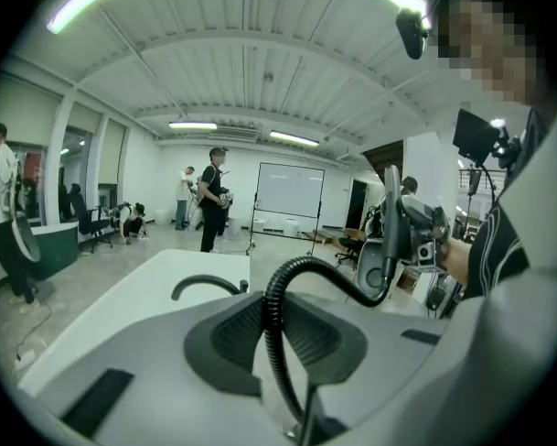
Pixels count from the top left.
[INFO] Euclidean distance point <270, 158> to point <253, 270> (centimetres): 328
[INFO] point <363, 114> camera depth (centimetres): 189
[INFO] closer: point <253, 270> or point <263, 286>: point <263, 286>
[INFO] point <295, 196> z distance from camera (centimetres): 243
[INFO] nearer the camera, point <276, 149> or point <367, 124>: point <367, 124>
